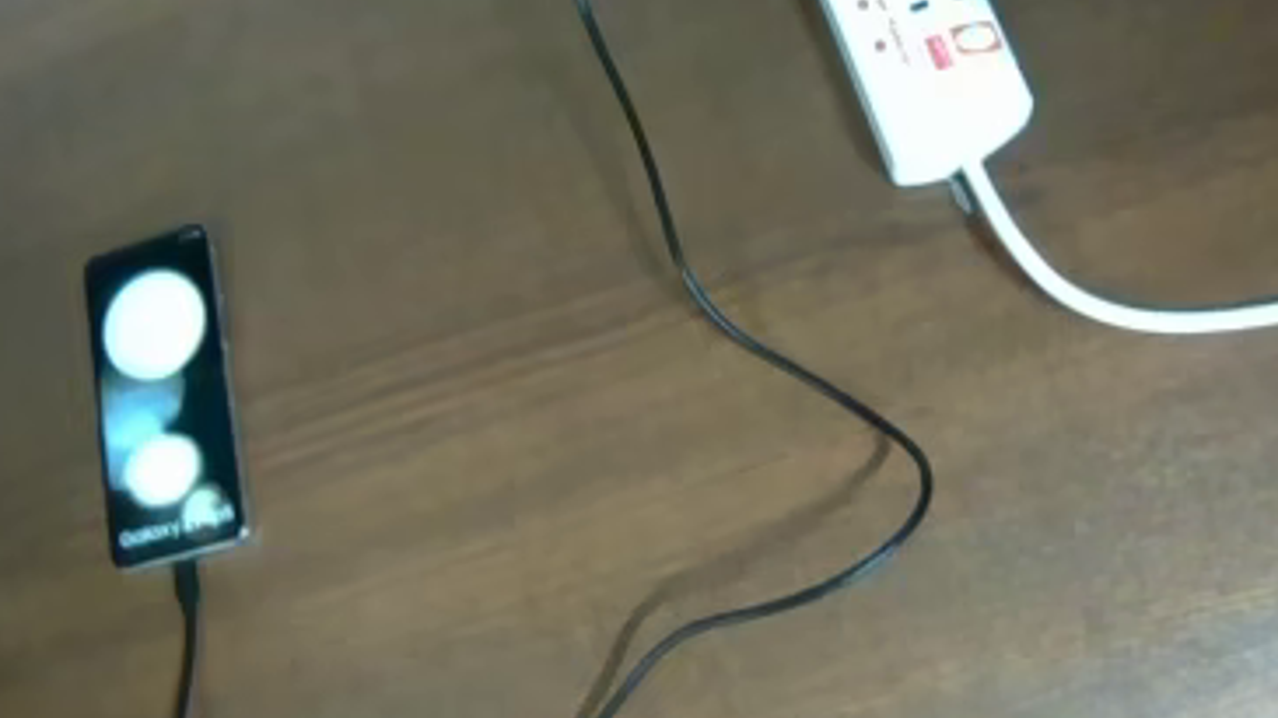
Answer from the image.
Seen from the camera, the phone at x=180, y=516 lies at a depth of 541 millimeters.
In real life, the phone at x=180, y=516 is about 165 millimeters long.
